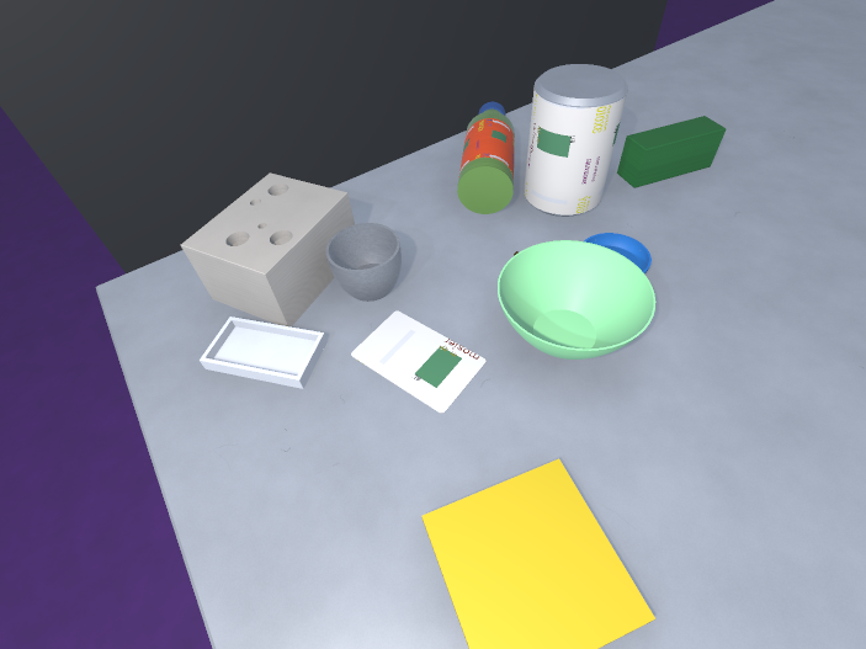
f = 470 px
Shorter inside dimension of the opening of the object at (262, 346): 1.5 inches
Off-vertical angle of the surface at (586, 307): 39°
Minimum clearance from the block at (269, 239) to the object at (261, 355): 0.2 inches
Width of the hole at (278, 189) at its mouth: 0.7 inches
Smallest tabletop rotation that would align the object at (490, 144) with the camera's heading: 11°
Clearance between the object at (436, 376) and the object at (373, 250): 0.7 inches
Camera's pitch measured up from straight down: 40°
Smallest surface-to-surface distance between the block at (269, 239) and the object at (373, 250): 0.2 inches
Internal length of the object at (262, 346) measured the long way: 2.9 inches
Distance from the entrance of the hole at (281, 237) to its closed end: 0.3 inches
